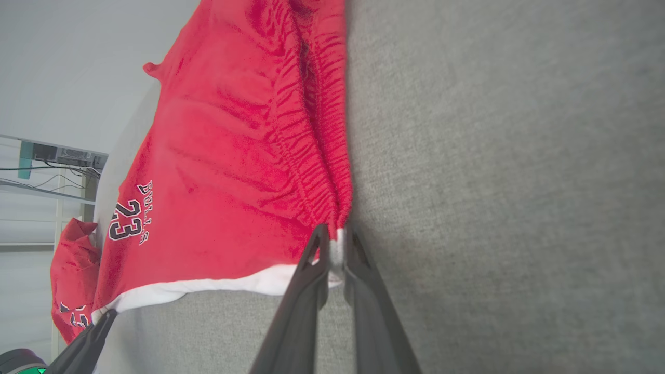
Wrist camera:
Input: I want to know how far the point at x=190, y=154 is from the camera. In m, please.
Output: 0.181 meters
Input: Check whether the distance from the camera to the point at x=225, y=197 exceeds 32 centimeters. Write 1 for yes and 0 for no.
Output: 0
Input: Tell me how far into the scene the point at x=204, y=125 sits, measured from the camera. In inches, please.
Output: 6.8 inches
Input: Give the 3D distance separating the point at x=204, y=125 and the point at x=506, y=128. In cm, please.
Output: 17.1 centimeters
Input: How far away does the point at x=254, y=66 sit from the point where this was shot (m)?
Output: 0.153 meters
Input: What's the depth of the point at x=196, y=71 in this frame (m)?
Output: 0.203 meters
